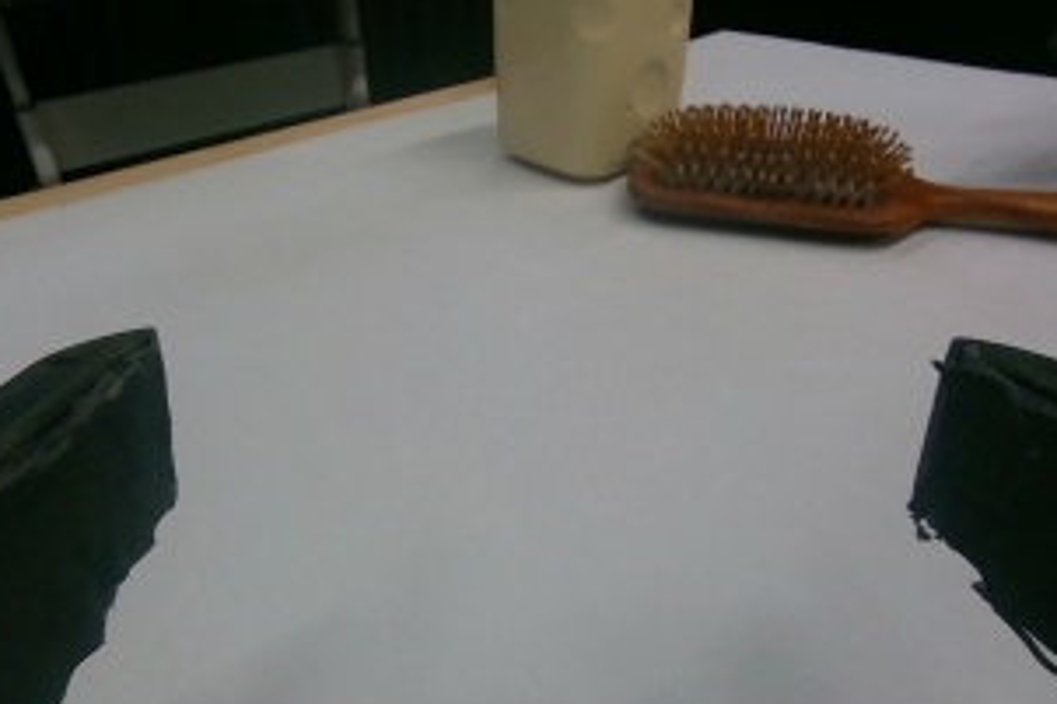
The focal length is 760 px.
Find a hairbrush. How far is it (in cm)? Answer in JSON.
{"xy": [782, 169], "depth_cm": 32.9}
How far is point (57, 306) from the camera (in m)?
0.319
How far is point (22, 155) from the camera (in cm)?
160.0
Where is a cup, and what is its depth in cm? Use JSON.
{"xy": [589, 26], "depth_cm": 36.1}
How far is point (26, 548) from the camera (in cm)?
6.5
